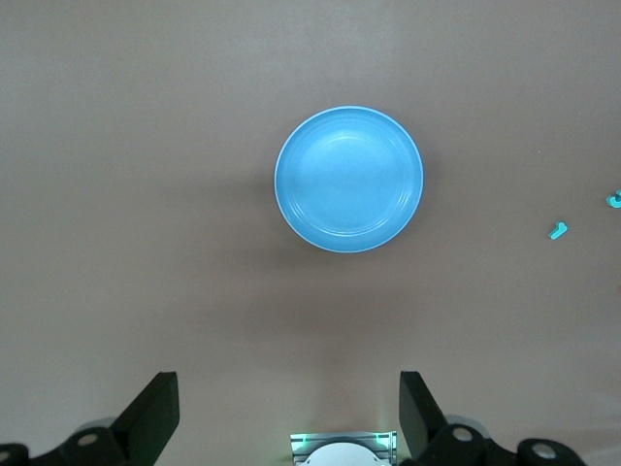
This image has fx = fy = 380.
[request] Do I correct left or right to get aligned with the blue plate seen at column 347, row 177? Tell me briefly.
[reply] Right, I think.
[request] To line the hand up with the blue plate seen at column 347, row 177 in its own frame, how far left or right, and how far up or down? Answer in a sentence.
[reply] You'd move 57 mm right and 113 mm up.
